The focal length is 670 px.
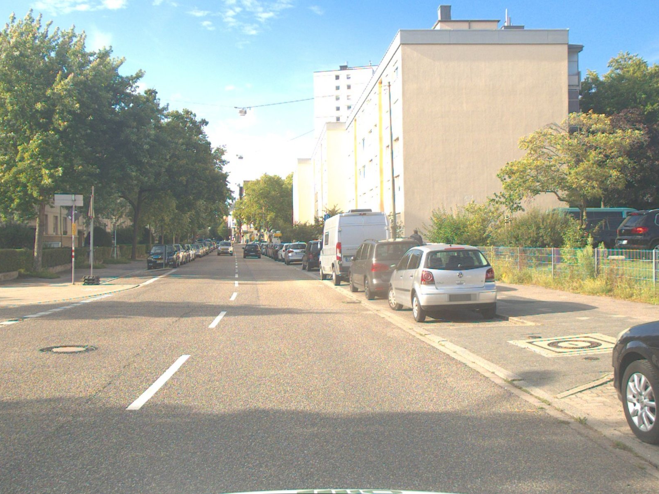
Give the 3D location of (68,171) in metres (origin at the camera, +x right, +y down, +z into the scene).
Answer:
(-11.04, -3.02, 27.81)

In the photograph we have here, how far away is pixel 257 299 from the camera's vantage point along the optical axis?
18468mm

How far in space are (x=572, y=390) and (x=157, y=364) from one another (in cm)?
488

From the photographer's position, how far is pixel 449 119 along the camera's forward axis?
4891 centimetres

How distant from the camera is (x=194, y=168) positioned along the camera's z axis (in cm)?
5289

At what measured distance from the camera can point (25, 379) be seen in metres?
7.42

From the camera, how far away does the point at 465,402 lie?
262 inches

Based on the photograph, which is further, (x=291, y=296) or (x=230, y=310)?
(x=291, y=296)

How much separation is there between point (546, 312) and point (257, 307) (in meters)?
6.49

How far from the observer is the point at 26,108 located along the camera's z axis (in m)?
28.0

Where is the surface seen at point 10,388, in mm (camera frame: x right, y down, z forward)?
(-3351, 1420, 6926)

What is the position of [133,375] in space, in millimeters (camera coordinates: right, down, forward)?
(-2258, 1410, 7629)

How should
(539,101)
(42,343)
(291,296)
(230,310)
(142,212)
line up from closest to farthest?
(42,343), (230,310), (291,296), (539,101), (142,212)

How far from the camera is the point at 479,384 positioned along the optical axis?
745cm

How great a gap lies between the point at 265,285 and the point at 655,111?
4049cm

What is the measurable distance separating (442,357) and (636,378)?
12.1ft

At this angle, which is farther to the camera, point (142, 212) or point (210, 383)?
point (142, 212)

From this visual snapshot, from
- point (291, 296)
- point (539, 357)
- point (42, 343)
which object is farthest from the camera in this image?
point (291, 296)

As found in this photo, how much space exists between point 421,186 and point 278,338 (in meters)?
39.1

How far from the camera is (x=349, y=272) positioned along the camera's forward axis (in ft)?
77.8

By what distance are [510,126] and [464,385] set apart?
44.7 metres

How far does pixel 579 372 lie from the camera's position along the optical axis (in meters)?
7.66

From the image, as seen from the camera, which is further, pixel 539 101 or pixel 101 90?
pixel 539 101
